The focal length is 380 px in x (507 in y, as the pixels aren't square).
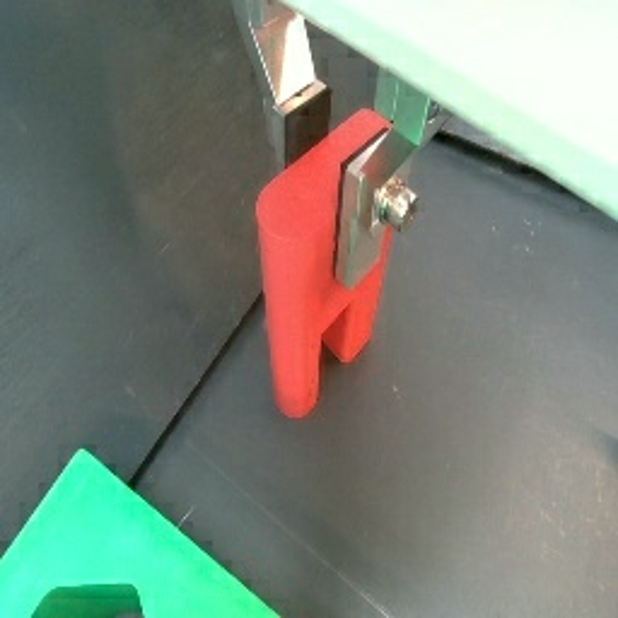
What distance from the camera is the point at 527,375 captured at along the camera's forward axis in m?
0.206

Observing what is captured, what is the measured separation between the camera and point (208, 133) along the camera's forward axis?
0.211m

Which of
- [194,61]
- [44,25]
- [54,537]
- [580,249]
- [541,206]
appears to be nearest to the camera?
[54,537]

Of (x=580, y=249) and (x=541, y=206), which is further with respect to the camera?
(x=541, y=206)

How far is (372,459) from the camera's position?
0.187 metres

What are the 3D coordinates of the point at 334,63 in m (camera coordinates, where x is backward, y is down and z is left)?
(-0.277, -0.137, -0.024)

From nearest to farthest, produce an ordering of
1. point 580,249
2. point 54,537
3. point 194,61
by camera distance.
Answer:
1. point 54,537
2. point 194,61
3. point 580,249

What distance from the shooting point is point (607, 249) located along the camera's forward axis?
247 millimetres

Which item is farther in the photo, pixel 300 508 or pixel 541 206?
pixel 541 206

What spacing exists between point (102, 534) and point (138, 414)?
0.058m

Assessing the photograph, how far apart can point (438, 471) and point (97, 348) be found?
0.166m

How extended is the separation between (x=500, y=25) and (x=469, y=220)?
21.9cm

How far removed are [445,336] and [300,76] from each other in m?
0.138

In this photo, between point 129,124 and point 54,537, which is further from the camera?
point 129,124

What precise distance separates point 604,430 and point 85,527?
9.32 inches

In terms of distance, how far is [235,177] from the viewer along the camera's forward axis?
221 mm

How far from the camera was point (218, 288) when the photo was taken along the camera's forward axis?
0.210m

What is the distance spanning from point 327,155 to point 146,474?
14.3 centimetres

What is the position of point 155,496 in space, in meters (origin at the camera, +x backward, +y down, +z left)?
(-0.182, 0.067, 0.071)

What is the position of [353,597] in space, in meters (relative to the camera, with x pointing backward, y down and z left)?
(-0.160, 0.091, -0.022)

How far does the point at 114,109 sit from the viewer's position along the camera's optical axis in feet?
0.594

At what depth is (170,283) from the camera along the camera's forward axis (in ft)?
0.635

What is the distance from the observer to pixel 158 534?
12.7 cm
